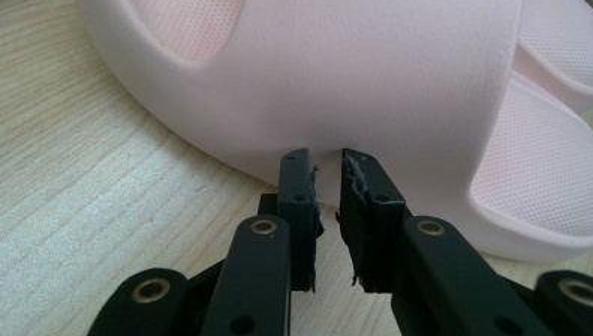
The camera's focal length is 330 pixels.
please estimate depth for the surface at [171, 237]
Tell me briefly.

The depth of the surface at [171, 237] is 114 millimeters.

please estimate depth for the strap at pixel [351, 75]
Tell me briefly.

The depth of the strap at pixel [351, 75] is 82 millimeters.

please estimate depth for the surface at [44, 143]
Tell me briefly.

The depth of the surface at [44, 143] is 109 millimeters.

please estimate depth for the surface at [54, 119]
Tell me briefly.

The depth of the surface at [54, 119] is 112 millimeters.

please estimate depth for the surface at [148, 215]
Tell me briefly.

The depth of the surface at [148, 215] is 113 millimeters.

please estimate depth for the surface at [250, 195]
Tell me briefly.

The depth of the surface at [250, 195] is 125 millimeters.

